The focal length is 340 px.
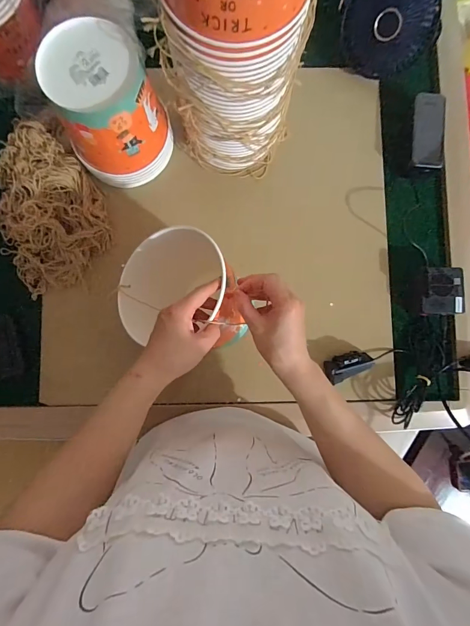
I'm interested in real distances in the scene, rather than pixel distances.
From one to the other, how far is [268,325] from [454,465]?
0.825m

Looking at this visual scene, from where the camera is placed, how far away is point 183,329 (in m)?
0.369

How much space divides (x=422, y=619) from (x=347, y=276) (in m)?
0.480

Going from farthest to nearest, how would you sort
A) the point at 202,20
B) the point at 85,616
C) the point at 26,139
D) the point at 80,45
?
1. the point at 26,139
2. the point at 80,45
3. the point at 202,20
4. the point at 85,616

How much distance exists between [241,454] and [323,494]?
0.366 feet

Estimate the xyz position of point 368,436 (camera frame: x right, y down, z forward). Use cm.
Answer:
(14.6, 13.5, 37.6)

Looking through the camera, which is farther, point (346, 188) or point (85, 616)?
point (346, 188)

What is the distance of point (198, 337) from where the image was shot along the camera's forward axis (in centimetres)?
37.7

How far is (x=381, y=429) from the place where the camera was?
0.556 meters

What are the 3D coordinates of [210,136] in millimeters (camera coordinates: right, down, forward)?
(-38, -268, 520)

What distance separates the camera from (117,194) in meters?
0.599

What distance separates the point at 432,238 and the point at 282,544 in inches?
22.17

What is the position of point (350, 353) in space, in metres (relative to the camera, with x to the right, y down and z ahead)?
(0.192, 0.067, 0.571)

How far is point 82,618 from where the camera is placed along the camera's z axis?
187 millimetres

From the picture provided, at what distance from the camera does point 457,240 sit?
0.605 m

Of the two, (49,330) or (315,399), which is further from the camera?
(49,330)

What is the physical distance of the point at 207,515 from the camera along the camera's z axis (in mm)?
256

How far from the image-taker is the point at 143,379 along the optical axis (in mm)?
354

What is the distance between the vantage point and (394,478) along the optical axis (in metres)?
0.349

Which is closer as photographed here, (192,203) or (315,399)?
(315,399)

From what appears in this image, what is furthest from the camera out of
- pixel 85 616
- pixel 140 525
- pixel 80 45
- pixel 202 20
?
pixel 80 45

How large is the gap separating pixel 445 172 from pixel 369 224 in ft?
0.543

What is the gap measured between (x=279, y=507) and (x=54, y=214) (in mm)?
540
